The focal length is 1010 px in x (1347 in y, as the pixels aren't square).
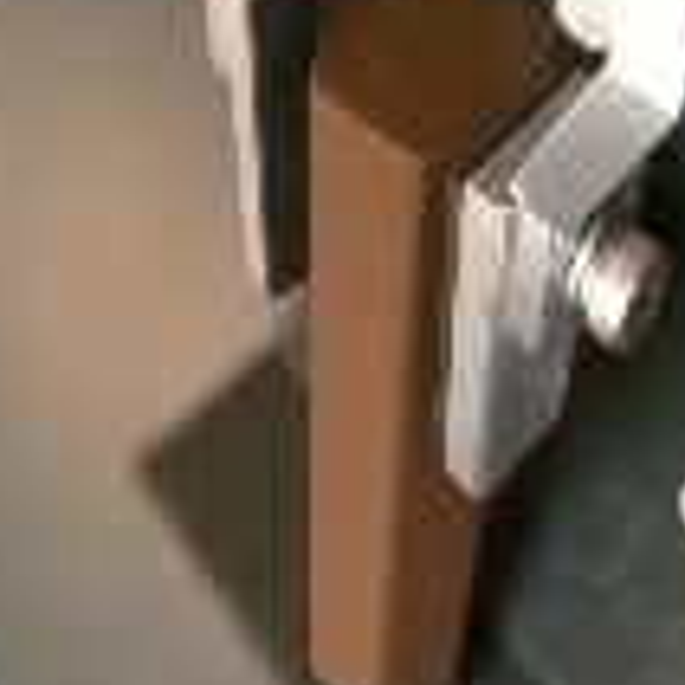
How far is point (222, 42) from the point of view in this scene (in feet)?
0.469

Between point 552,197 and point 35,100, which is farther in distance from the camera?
point 35,100

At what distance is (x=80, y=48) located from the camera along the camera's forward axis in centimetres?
28.8

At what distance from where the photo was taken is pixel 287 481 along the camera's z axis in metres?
0.224

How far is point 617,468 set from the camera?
0.195 metres

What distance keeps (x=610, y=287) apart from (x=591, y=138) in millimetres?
12

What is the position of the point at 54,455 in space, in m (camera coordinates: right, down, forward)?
(-0.084, 0.025, 0.295)

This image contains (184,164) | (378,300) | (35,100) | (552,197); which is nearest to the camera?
(552,197)

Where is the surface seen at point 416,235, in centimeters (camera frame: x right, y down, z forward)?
(0.9, -1.0, 12.7)

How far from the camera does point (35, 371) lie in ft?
0.981

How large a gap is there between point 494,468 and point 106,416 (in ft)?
0.556

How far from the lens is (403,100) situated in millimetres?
128

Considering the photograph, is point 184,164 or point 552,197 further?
point 184,164

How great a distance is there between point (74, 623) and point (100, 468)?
37mm

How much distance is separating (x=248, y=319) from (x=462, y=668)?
0.089 metres

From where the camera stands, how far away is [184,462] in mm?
225

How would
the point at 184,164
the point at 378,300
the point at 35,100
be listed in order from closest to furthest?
the point at 378,300, the point at 184,164, the point at 35,100

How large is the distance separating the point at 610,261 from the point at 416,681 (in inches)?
3.80

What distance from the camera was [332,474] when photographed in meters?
0.162

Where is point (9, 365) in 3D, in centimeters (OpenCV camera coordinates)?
(-10.0, 0.6, 30.6)

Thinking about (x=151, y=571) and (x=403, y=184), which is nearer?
(x=403, y=184)

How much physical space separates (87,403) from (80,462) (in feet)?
0.042

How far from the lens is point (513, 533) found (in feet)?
0.678
